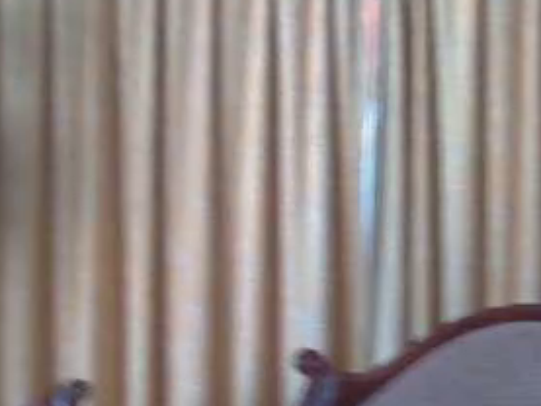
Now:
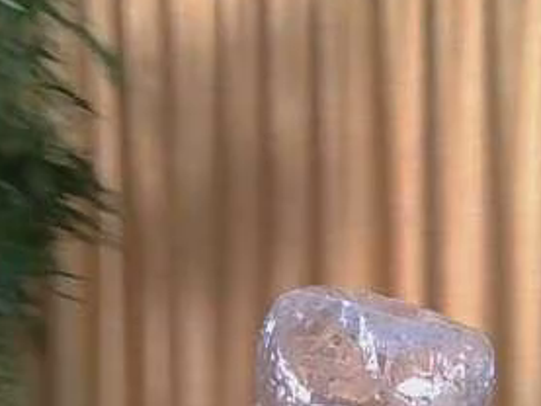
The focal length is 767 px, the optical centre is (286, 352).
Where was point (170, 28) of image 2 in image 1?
out of view
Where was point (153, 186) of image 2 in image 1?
out of view
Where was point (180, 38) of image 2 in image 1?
out of view
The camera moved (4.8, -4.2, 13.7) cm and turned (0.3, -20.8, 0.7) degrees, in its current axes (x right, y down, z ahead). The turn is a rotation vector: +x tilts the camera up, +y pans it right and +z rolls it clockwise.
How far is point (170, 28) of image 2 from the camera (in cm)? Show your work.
Match in image 1: out of view, so can't triangulate
Estimated depth ≈ 251.6 cm
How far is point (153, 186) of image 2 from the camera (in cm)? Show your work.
Match in image 1: out of view, so can't triangulate
Estimated depth ≈ 256.2 cm
